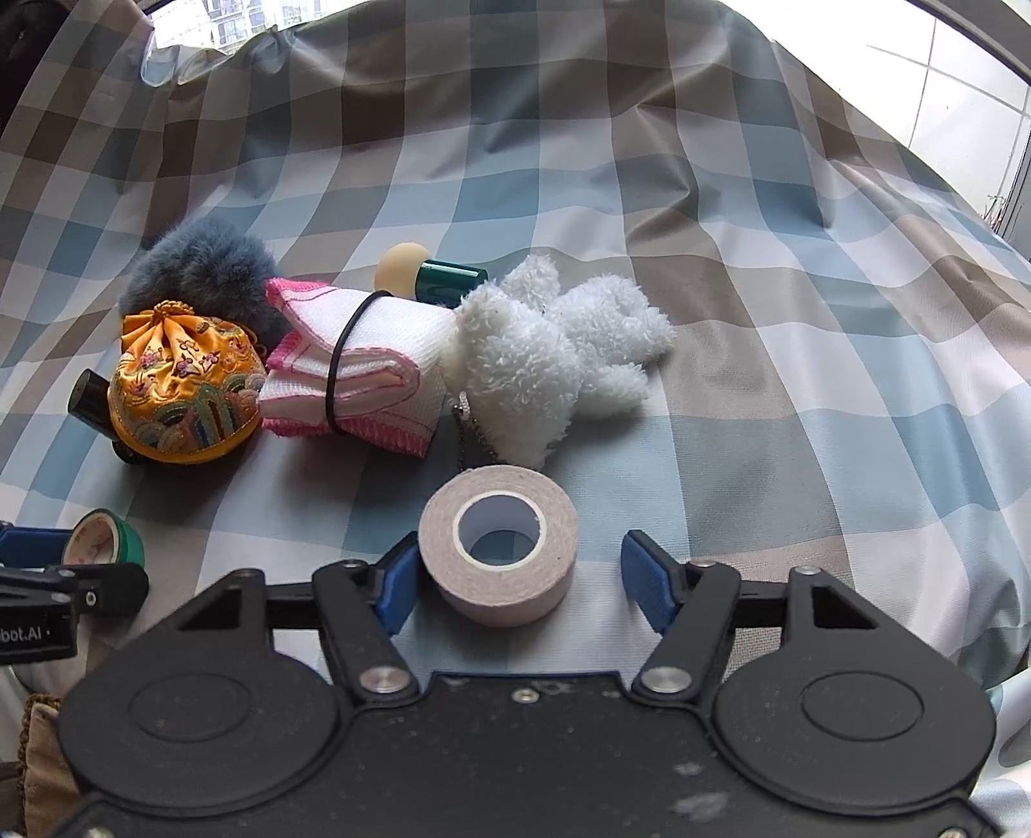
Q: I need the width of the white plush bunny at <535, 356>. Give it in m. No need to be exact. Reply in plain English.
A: 0.07 metres wide.
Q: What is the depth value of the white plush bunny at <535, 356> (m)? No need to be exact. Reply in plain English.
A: I'd estimate 0.16 metres.
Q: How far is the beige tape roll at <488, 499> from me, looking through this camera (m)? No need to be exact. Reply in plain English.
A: Close to 0.14 metres.
